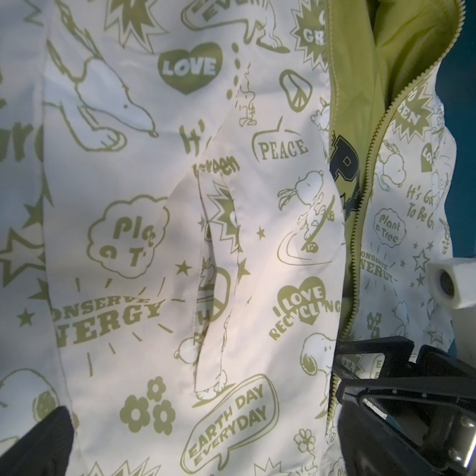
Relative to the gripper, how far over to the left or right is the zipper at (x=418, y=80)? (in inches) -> right 8.0 in
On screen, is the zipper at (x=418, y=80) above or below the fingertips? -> above
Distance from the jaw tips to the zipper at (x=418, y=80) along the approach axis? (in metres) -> roughly 0.227 m
